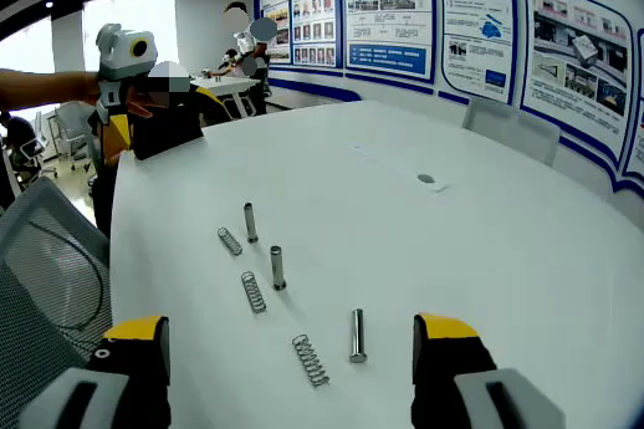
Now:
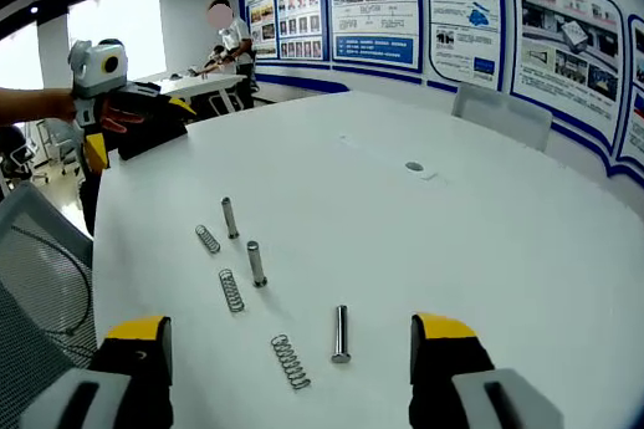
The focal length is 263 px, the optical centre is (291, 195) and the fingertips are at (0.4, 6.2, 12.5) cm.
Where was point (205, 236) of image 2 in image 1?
[227, 239]
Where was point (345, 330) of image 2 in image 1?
[361, 331]
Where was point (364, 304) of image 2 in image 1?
[379, 306]
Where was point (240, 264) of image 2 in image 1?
[261, 267]
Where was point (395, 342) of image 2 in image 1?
[403, 344]
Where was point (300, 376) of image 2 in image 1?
[319, 373]
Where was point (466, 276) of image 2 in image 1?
[472, 282]
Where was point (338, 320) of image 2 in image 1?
[355, 322]
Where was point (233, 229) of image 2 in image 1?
[253, 233]
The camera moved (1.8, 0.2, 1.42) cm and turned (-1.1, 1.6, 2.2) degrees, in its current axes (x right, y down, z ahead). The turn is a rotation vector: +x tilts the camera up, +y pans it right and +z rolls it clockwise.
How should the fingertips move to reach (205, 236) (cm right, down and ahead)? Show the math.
Same point in image 1: (227, 239)
Lens distortion: too large to triangulate
Depth ≈ 34.3 cm
Right of the camera ≈ -11.8 cm
Down from the camera ≈ 5.6 cm
From the fingertips = (right, down, depth) − fingertips = (-11.8, 5.6, 34.3) − (0.4, 6.2, 12.5) = (-12.2, -0.6, 21.8) cm
Between the fingers? no
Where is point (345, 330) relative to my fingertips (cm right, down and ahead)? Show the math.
Same point in image 1: (361, 331)
Lens distortion: too large to triangulate
Depth ≈ 21.6 cm
Right of the camera ≈ 4.9 cm
Down from the camera ≈ 12.4 cm
From the fingertips = (right, down, depth) − fingertips = (4.9, 12.4, 21.6) − (0.4, 6.2, 12.5) = (4.5, 6.2, 9.1) cm
Between the fingers? no
